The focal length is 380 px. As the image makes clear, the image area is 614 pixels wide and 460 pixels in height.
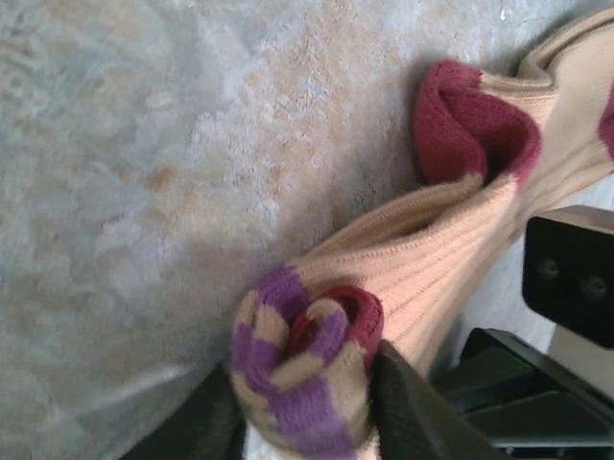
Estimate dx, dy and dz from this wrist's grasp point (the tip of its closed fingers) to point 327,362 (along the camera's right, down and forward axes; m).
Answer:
(0.003, -0.006, -0.019)

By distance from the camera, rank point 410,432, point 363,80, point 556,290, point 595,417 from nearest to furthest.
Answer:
point 410,432 < point 363,80 < point 595,417 < point 556,290

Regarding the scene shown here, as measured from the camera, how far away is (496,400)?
0.140m

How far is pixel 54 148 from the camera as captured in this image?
0.191 ft

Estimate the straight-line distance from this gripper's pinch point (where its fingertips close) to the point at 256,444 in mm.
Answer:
37

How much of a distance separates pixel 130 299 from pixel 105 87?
39 millimetres

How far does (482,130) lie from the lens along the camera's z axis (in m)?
0.105

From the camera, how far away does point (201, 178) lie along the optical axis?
75 mm

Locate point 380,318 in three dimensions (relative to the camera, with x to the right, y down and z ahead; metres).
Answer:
(0.018, 0.021, 0.089)

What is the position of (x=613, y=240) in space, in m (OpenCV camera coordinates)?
(0.102, 0.003, 0.123)

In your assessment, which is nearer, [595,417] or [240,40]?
[240,40]

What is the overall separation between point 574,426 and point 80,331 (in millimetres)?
140

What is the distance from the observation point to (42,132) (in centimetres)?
5.7

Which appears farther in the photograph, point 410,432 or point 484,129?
point 484,129

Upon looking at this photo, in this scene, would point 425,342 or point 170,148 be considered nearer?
point 170,148

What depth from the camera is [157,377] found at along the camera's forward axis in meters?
0.083

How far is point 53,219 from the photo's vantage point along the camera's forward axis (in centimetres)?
6.1

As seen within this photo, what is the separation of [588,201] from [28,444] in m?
0.315

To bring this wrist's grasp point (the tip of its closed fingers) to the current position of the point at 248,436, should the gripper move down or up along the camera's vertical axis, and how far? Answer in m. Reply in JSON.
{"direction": "down", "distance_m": 0.026}

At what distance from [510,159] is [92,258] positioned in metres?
0.103

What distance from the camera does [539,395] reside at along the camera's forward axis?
0.426 ft

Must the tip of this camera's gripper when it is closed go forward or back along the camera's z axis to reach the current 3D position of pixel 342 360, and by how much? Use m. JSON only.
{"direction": "back", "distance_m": 0.018}

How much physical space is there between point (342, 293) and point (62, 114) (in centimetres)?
6.6

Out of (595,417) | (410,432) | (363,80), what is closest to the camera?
(410,432)

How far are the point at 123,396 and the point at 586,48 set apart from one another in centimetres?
20.0

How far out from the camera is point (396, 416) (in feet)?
0.226

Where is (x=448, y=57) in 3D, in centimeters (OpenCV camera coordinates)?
(4.3, -5.3, 11.3)
